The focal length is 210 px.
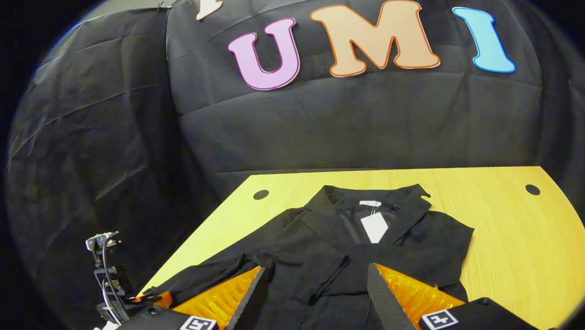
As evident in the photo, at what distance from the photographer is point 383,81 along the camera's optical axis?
2.011 feet

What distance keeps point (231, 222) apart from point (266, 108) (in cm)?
50.6

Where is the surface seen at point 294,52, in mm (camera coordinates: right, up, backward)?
(-3, 468, -681)

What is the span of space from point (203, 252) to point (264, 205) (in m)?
0.235

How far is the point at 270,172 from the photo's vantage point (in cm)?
93.1

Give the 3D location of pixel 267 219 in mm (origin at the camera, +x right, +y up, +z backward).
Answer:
(-66, -156, -536)

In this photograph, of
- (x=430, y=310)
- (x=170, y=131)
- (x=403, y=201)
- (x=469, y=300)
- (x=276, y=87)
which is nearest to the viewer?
(x=430, y=310)

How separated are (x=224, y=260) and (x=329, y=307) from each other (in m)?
0.244

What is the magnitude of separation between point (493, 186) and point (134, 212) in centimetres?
132.9

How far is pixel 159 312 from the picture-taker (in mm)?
59

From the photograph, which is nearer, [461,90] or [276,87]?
[461,90]

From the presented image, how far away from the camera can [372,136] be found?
2.317 ft

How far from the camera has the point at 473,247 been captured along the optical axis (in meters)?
0.266

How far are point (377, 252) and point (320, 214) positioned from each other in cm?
17.6

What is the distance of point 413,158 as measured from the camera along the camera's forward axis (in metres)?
0.674

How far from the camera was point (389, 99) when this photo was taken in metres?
0.630

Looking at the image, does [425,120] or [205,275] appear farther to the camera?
[425,120]

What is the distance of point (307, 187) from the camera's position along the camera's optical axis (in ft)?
2.144

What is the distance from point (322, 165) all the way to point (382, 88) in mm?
398

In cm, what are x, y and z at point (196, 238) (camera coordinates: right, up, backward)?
(-27.2, -21.7, -52.3)

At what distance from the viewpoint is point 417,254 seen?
28.7 cm

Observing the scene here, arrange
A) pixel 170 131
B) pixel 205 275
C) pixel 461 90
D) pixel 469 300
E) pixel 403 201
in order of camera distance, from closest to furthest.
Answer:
pixel 469 300, pixel 205 275, pixel 403 201, pixel 461 90, pixel 170 131

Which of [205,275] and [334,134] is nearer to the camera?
[205,275]
